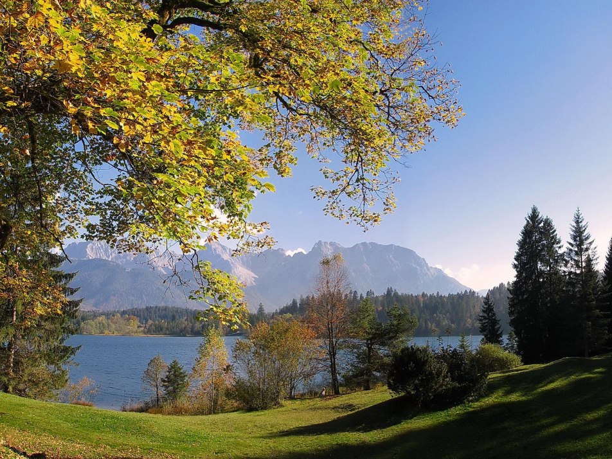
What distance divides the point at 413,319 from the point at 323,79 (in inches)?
1458

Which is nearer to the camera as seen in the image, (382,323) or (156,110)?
(156,110)

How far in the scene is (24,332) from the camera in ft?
76.2

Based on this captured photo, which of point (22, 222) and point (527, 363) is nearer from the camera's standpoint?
point (22, 222)

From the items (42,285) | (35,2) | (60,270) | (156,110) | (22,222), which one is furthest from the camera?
(60,270)

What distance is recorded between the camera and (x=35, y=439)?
1123 centimetres

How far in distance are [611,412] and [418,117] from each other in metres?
12.1

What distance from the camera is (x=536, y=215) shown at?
42.1m

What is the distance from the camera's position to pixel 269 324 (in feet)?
114

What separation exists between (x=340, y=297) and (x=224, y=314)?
26755 millimetres

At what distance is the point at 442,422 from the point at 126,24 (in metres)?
16.0

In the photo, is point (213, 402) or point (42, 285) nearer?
point (42, 285)

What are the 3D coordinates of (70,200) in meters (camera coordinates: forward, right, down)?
(8.98, -5.86, -0.71)

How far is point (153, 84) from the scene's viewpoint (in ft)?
11.2

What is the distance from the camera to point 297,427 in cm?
1755

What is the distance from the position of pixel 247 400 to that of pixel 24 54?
95.3ft

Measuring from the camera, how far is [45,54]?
335cm

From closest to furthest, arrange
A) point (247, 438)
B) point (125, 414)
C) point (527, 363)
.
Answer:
point (247, 438) → point (125, 414) → point (527, 363)

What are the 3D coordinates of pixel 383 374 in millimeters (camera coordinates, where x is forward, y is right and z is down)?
(35719, 7664, 14341)

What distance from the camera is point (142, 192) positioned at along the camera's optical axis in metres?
4.69

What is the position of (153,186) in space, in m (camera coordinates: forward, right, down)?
(5.28, -2.22, -0.63)

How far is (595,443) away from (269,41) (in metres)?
12.8

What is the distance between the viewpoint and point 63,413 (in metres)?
16.6
